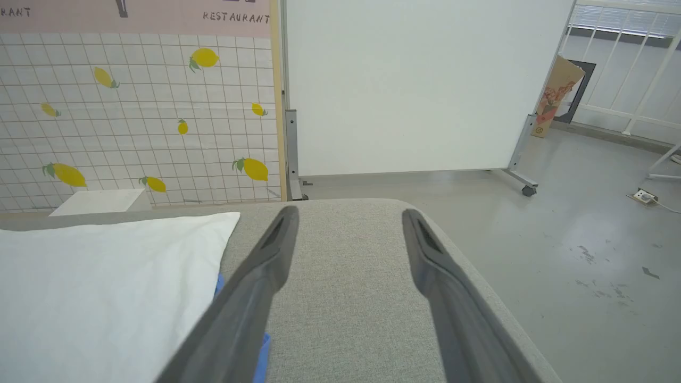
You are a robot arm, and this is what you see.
Query: Please identify which of point <280, 91> and point <116, 318> is nearest the camera. Format: JSON
Result: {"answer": "point <116, 318>"}
Query: Okay, how far behind point <382, 258> does the lemon-patterned partition at <133, 106> sit? [m] Format: JSON
Result: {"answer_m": 0.380}
Query: What's the depth to point <232, 86>? [m] Format: JSON
Result: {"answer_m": 0.780}
Query: camera to point <449, 297> distance pls
[m] Format: JSON
Result: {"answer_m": 0.089}
Query: Give me the range from the camera to point <537, 52>. [m] Format: JSON
Result: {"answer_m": 1.090}
